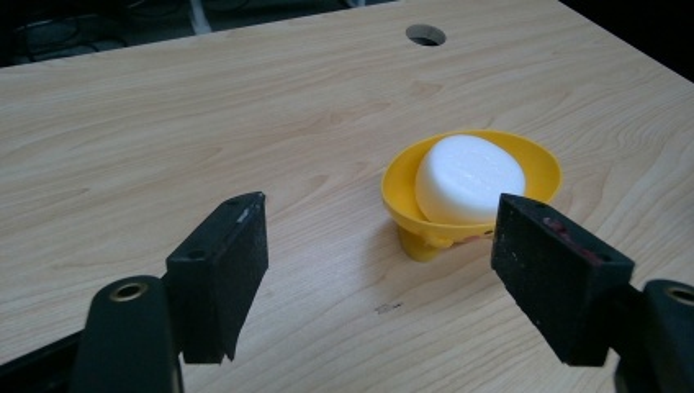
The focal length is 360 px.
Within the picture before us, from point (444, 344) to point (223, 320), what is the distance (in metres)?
0.18

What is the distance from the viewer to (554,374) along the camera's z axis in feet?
0.70

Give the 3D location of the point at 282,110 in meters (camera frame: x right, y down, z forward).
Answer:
(-0.060, -0.079, 0.326)

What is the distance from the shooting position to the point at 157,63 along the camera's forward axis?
35.0 centimetres

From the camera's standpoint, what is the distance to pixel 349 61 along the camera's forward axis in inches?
14.96

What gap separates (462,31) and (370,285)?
0.36 m

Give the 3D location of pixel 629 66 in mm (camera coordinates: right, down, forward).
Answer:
(343, -159, 429)

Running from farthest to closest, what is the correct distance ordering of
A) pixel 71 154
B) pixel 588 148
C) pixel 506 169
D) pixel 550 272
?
pixel 588 148 > pixel 71 154 > pixel 506 169 > pixel 550 272

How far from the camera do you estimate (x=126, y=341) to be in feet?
0.17

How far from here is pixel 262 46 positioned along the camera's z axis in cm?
38.3

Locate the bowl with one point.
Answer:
(540, 161)

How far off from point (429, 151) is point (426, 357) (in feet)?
0.42

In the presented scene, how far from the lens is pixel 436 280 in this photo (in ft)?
0.79

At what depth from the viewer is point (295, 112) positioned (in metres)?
0.33

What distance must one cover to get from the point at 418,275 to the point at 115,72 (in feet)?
1.09

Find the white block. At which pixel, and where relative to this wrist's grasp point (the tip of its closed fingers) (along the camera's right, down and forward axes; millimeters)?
(467, 177), offset (63, -19, 101)

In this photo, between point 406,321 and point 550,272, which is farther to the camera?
point 406,321

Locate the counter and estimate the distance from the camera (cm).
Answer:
(162,123), 30.4 cm

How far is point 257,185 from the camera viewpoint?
274 millimetres

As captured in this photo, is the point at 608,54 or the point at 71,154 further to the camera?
the point at 608,54
